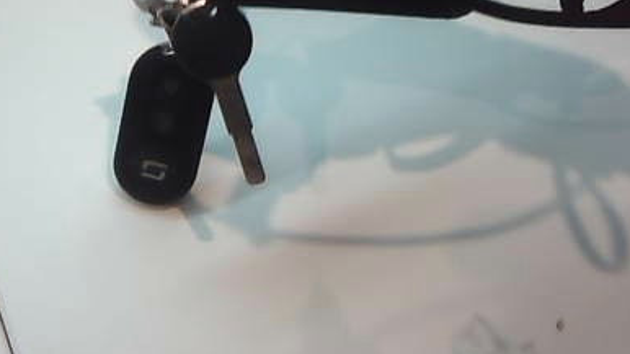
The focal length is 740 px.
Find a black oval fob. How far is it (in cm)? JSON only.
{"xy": [168, 103], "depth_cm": 29.2}
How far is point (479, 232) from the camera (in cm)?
33.3
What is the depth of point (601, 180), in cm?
35.8
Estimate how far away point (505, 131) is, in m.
0.366
